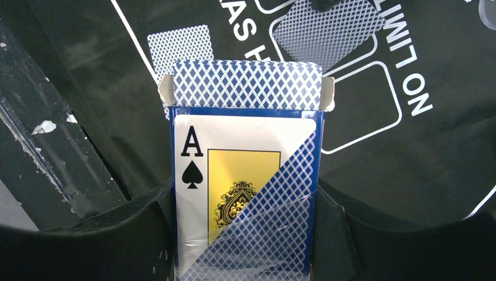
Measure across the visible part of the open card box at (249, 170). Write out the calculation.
True size ≈ 6.2 cm
Endpoints: (174, 170), (318, 170)
Size in pixels = 318 - 174 = 144 px
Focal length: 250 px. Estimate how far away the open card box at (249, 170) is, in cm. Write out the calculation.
Distance = focal length × true size / size in pixels = 250 × 6.2 / 144 = 10.8 cm
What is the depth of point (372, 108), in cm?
26.6
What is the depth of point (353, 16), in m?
0.246
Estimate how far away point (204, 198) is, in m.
0.112
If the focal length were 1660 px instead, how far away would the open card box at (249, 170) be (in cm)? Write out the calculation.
Distance = focal length × true size / size in pixels = 1660 × 6.2 / 144 = 71.5 cm
